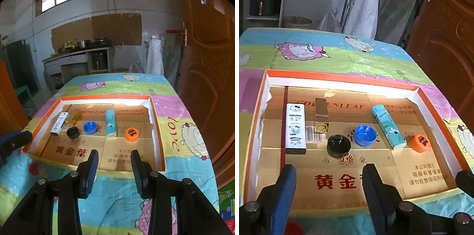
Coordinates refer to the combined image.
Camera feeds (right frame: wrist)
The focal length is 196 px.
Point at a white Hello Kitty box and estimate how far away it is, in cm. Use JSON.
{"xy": [295, 128], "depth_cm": 24.7}
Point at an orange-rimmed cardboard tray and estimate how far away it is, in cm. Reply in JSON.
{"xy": [435, 116], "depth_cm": 31.9}
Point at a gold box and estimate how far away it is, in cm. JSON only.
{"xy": [322, 116], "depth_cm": 25.9}
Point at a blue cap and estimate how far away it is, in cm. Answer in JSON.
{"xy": [365, 136], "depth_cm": 26.6}
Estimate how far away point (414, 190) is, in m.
0.229
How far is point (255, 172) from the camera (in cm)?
20.5
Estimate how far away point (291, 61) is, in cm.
40.6
